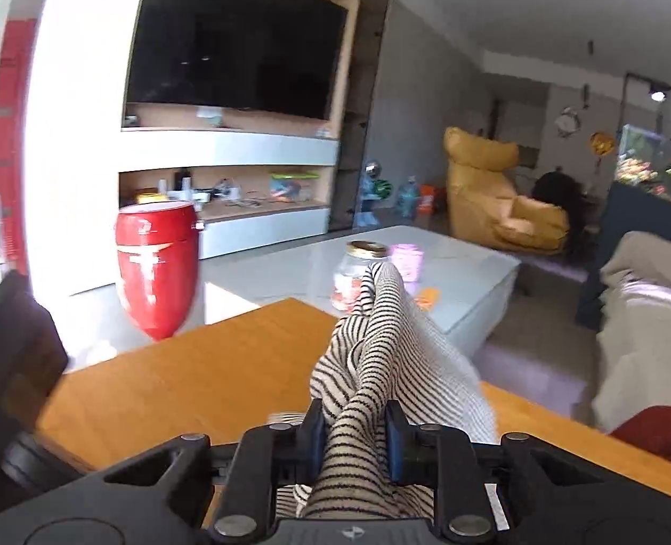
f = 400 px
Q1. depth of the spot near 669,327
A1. 0.92 metres

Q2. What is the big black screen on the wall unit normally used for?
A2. It is normally used for watching shows, films and other video.

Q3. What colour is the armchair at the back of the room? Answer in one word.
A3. Yellow

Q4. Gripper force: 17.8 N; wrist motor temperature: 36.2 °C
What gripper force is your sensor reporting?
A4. 17.8 N

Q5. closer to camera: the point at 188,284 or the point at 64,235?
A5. the point at 188,284

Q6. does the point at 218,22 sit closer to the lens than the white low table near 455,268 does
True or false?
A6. false

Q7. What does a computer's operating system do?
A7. It manages the computer's hardware and lets other programs run on it.

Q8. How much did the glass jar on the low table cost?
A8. I can't tell the jar's price from a photo.

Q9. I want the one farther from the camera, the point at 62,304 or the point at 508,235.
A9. the point at 508,235

